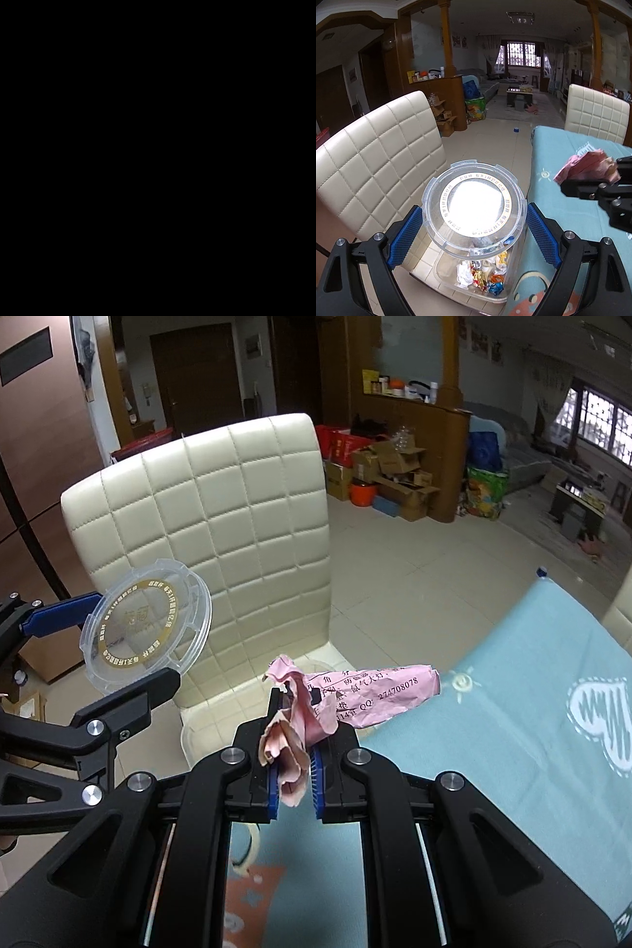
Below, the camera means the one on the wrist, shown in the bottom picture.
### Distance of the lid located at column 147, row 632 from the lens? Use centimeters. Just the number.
13.6

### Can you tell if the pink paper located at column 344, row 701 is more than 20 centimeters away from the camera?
nope

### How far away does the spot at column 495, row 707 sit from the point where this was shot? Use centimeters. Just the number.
26.6

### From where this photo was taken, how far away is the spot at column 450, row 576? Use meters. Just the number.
1.592

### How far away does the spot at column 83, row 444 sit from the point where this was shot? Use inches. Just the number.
27.2

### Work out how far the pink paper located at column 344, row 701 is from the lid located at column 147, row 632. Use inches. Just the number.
4.1

